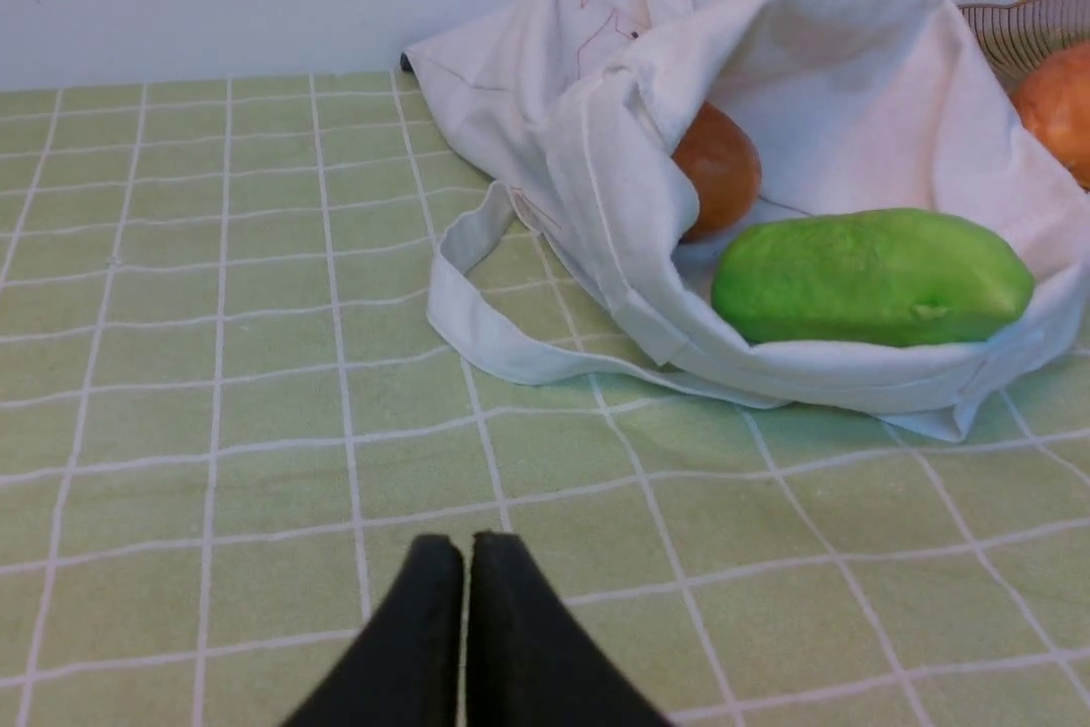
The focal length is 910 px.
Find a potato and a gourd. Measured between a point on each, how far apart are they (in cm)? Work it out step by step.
Potato: pixel (718, 167), depth ≈ 37.0 cm
Gourd: pixel (871, 278), depth ≈ 28.1 cm
Offset in the image plane ≈ 5.8 cm
Depth offset = 37.0 - 28.1 = 8.9 cm
Distance = sqrt(offset in the image plane^2 + depth offset^2) = sqrt(5.8^2 + 8.9^2) = 10.6 cm
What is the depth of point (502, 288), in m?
0.383
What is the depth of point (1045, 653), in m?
0.256
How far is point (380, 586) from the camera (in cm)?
27.4
